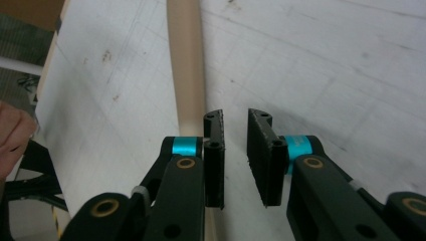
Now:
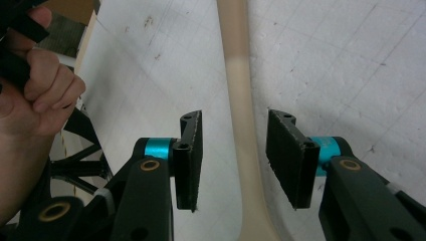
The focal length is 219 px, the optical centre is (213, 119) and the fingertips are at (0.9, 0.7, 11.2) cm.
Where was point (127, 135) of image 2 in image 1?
[86, 181]
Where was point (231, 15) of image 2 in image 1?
[185, 69]
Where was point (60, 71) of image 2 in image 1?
[5, 112]
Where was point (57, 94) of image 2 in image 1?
[2, 136]
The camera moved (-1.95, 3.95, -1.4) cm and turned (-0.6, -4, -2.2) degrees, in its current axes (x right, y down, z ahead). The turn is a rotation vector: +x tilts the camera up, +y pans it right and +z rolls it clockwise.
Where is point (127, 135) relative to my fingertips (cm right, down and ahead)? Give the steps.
In image 1: (86, 181)
Lens distortion: small
Corrected for the turn = (86, 181) rotated by (0.6, 4, 2.2) degrees = (104, 172)
Shift in y = 172 - 135 = 37 px
Pixels from centre = 172 - 119 = 53 px
Depth = (focal length · move down - pixels from centre · move ahead) / shift = (219 · 3.95 - 53 · (-1.4)) / 37 = (865.05 - (-74.2)) / 37 = 939.25 / 37 = 25.4 cm
Right of the camera = (x - centre x) · depth / focal length = (127 - 213) · 25.4 / 219 = -10.0 cm
Down from the camera = (y - centre y) · depth / focal length = (135 - 119) · 25.4 / 219 = 1.9 cm
Offset = (right, down, depth) - fingertips = (-10.0, 1.9, 25.4) - (0.9, 0.7, 11.2) = (-10.9, 1.2, 14.2) cm
Between the fingers? no
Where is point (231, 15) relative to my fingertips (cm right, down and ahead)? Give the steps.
In image 1: (185, 69)
Lens distortion: small
Corrected for the turn = (185, 69) rotated by (0.6, 4, 2.2) degrees = (202, 66)
Shift in y = 66 - 15 = 51 px
Pixels from centre = 66 - 119 = -53 px
Depth = (focal length · move down - pixels from centre · move ahead) / shift = (219 · 3.95 - (-53) · (-1.4)) / 51 = (865.05 - 74.2) / 51 = 790.85 / 51 = 15.5 cm
Right of the camera = (x - centre x) · depth / focal length = (231 - 213) · 15.5 / 219 = 1.3 cm
Down from the camera = (y - centre y) · depth / focal length = (15 - 119) · 15.5 / 219 = -7.4 cm
Offset = (right, down, depth) - fingertips = (1.3, -7.4, 15.5) - (0.9, 0.7, 11.2) = (0.4, -8.1, 4.3) cm
Between the fingers? no
